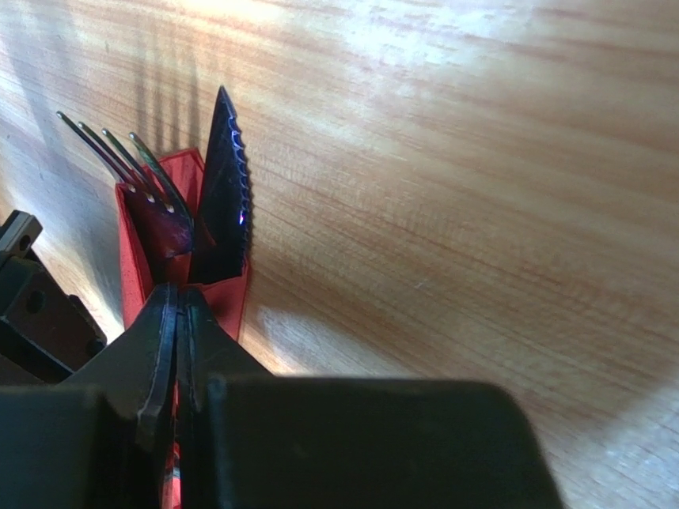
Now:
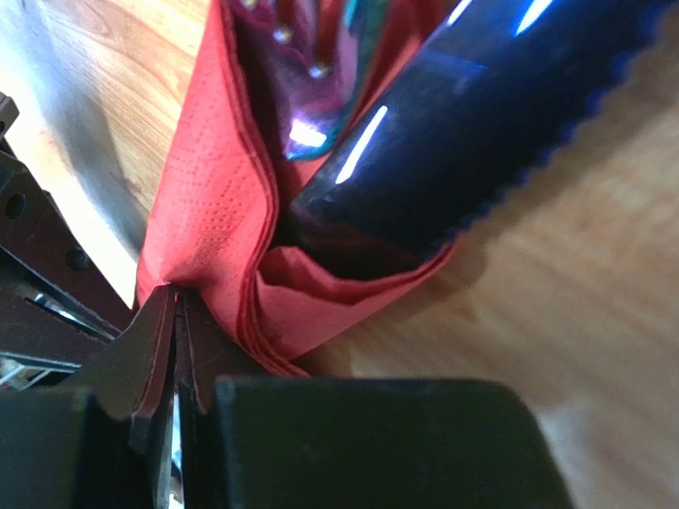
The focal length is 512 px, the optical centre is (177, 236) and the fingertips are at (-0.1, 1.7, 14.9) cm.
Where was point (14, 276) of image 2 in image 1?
[37, 362]
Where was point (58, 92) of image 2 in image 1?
[63, 228]
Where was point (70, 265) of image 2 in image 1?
[89, 353]
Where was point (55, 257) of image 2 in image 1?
[74, 346]
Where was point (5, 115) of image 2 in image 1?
[29, 230]
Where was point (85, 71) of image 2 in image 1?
[82, 215]
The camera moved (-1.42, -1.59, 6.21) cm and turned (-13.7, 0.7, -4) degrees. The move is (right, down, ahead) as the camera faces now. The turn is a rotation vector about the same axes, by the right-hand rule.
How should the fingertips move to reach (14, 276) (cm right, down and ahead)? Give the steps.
Match in image 1: (37, 362)
Lens distortion: small
Without the rotation = (37, 362) rotated by (13.7, -0.7, 4) degrees = (30, 227)
Shift in y = 227 - 276 = -49 px
Pixels from centre = 227 - 236 = -9 px
Depth = (focal length * move down - pixels from centre * move ahead) / shift = (512 * (-1.59) - (-9) * 6.21) / (-49) = (-814.08 - (-55.89)) / (-49) = -758.19 / (-49) = 15.5 cm
Right of the camera = (x - centre x) * depth / focal length = (14 - 177) * 15.5 / 512 = -4.9 cm
Down from the camera = (y - centre y) * depth / focal length = (276 - 236) * 15.5 / 512 = 1.2 cm
From the fingertips = (right, down, depth) - fingertips = (-4.9, 1.2, 15.5) - (-0.1, 1.7, 14.9) = (-4.8, -0.5, 0.6) cm
Would closing now pinch that exact spot? maybe
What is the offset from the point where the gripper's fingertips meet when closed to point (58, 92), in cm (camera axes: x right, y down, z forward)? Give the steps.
Match in image 1: (63, 228)
Lens distortion: small
Without the rotation = (63, 228) rotated by (13.7, -0.7, 4) degrees = (58, 94)
Shift in y = 94 - 92 = 2 px, too small to triangulate
Estimated depth: about 16.8 cm
Right of the camera = (x - centre x) * depth / focal length = (58 - 177) * 16.8 / 512 = -3.9 cm
Down from the camera = (y - centre y) * depth / focal length = (92 - 236) * 16.8 / 512 = -4.7 cm
From the fingertips = (right, down, depth) - fingertips = (-3.9, -4.7, 16.8) - (-0.1, 1.7, 14.9) = (-3.8, -6.4, 1.9) cm
Would closing now pinch that exact spot? no
